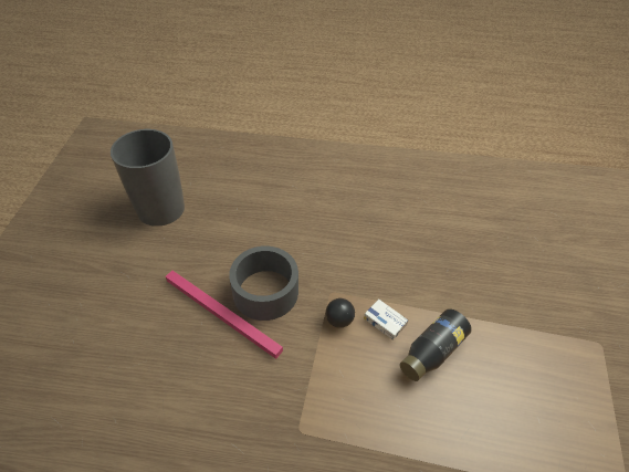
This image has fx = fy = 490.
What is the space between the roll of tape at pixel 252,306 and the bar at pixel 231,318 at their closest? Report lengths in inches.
0.4 inches.
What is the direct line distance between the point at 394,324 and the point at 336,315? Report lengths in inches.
3.2 inches.
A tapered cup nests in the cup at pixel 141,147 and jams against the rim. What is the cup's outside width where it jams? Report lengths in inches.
3.2 inches.
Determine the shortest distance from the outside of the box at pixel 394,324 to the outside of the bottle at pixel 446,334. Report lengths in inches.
1.0 inches.
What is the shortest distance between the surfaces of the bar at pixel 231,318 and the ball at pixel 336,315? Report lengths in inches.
2.7 inches.
